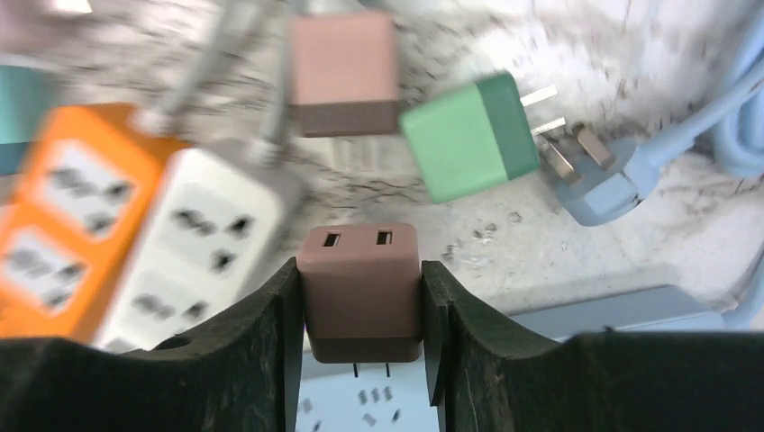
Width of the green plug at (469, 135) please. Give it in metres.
approx. 0.045 metres
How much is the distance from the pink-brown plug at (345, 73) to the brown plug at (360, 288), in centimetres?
approx. 7.9 centimetres
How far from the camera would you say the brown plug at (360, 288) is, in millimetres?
approx. 126 millimetres
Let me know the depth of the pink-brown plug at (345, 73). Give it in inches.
approx. 5.7 inches
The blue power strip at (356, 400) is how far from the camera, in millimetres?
approx. 191 millimetres
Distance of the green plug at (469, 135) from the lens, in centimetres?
approx. 15.0 centimetres
